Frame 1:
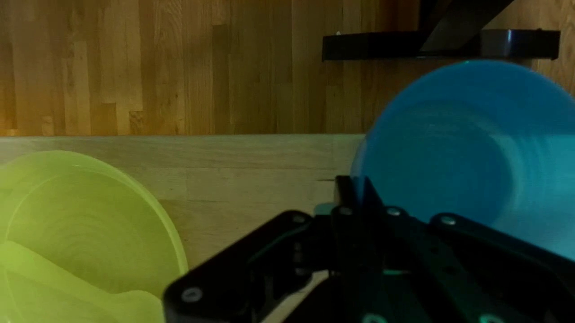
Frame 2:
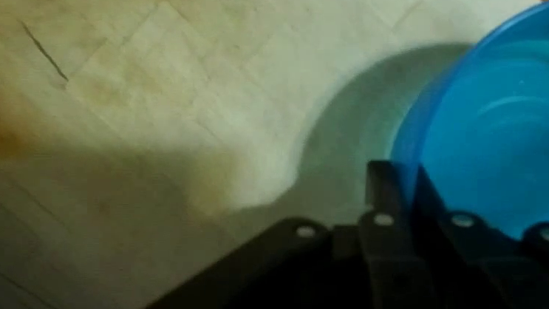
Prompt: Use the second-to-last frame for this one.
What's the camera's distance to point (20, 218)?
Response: 255 millimeters

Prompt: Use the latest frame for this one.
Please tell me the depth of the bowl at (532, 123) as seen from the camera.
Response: 193 millimeters

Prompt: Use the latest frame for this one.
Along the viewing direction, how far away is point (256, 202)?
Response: 203 millimeters

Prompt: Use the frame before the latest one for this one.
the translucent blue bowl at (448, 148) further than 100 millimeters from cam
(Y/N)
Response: Y

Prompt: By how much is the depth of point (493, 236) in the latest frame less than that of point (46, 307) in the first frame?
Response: 137 millimeters

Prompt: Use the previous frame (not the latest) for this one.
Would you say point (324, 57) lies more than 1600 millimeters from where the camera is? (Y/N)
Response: N

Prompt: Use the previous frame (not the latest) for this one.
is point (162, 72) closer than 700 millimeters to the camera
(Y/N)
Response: N

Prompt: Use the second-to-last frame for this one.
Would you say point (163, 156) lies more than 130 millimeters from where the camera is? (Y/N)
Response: Y

